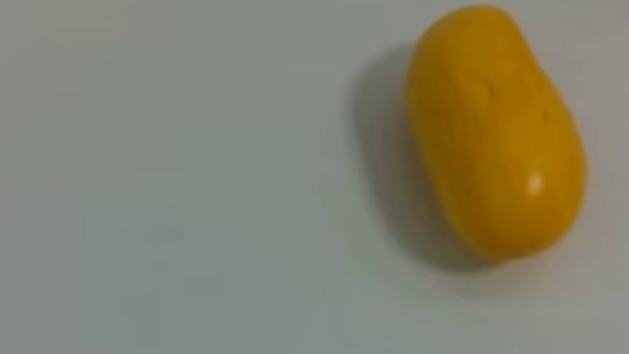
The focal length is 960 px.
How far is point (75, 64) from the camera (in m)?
0.439
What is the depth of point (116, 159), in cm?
41.5
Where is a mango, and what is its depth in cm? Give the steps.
Position in the image: (499, 143)
Endpoints: (447, 16), (541, 250)
Apparent size = sqrt((541 - 447)^2 + (250 - 16)^2) = 252 px
Actual size ≈ 10.2 cm
Distance = focal length * actual size / apparent size = 960 * 10.2 / 252 = 38.9 cm
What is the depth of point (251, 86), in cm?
43.7
